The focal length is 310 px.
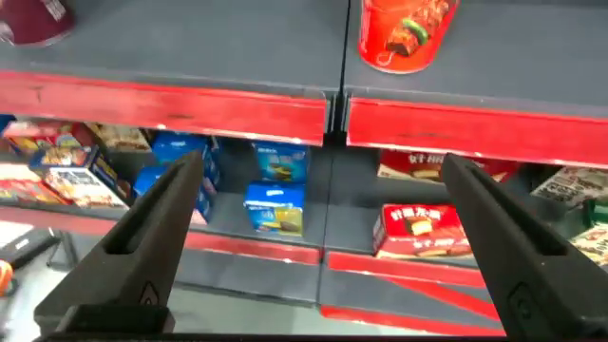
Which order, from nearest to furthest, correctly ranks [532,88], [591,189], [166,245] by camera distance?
[166,245] → [532,88] → [591,189]

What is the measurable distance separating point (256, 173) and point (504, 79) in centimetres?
49.2

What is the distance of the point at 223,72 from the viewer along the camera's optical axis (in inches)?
10.63

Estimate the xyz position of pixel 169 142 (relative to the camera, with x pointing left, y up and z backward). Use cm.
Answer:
(24.0, 5.2, -56.5)

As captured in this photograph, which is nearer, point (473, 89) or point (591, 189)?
point (473, 89)

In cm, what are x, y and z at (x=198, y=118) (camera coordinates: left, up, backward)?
(9.3, 4.7, -27.9)

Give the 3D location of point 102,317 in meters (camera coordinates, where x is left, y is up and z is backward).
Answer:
(0.039, -0.029, -0.061)

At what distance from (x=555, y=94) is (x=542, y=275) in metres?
0.253

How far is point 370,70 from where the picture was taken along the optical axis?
10.63 inches

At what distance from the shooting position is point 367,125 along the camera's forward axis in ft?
0.883

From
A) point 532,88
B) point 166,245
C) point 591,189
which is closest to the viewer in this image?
point 166,245

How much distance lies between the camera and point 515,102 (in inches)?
9.90

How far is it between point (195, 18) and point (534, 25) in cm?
33.3

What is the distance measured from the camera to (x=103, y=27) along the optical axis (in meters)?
0.307

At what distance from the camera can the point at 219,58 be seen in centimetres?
28.0

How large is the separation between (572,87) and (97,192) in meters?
0.667

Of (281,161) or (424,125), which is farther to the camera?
(281,161)

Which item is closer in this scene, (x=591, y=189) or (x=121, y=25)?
(x=121, y=25)

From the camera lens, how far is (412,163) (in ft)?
2.014

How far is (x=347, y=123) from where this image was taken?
26.9cm

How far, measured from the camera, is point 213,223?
1.995 ft

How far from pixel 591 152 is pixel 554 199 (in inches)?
16.41
